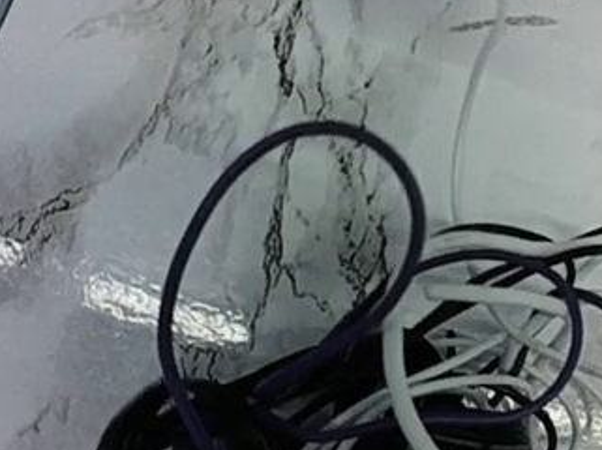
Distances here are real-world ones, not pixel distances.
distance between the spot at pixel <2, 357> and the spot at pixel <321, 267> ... 7.7 cm
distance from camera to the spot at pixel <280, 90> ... 14.7 cm
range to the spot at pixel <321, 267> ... 14.2 cm
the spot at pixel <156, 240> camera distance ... 14.2 cm
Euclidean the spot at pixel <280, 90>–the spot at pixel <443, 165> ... 4.1 cm
